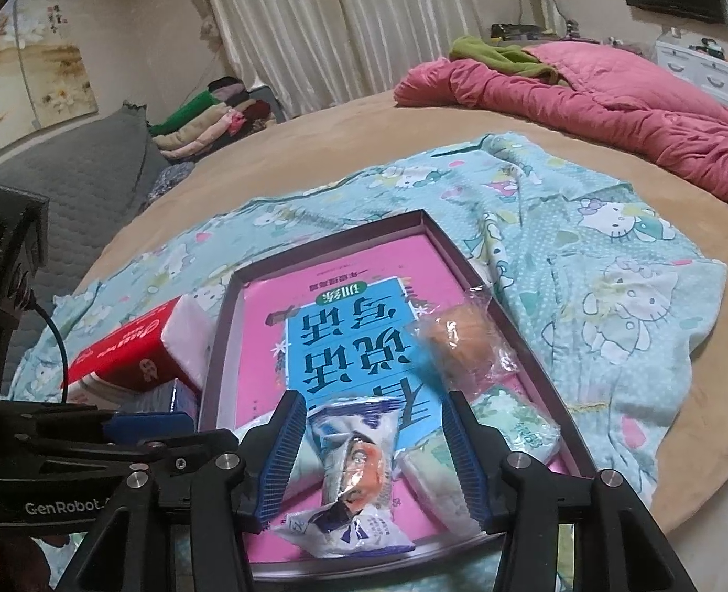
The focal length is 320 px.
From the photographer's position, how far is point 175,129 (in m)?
1.526

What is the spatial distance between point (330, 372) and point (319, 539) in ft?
0.437

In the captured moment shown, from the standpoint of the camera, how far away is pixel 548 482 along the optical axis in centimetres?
6.0

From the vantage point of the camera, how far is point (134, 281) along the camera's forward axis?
545 millimetres

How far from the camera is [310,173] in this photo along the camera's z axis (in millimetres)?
655

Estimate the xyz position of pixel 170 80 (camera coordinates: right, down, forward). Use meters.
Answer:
(-1.643, -1.836, 1.910)

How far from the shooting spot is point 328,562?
0.131 meters

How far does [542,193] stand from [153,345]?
16.80 inches

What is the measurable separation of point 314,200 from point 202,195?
0.520 m

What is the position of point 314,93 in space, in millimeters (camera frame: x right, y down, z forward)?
(-435, -1726, 2345)

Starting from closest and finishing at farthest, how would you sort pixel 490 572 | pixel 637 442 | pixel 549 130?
pixel 490 572, pixel 637 442, pixel 549 130

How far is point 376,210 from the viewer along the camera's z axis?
440mm

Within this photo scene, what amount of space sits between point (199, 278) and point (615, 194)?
1.950 feet

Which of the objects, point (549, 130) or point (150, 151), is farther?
point (150, 151)

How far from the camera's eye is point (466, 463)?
7.9cm

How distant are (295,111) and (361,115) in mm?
1710

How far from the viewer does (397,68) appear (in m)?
2.325

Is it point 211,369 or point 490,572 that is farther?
point 211,369

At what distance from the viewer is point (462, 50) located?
0.771 meters

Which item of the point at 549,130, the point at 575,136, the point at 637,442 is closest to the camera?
the point at 637,442

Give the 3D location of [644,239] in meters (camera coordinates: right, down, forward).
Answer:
(0.292, -0.065, 0.240)

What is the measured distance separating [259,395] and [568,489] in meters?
0.232

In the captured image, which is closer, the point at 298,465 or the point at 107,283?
the point at 298,465
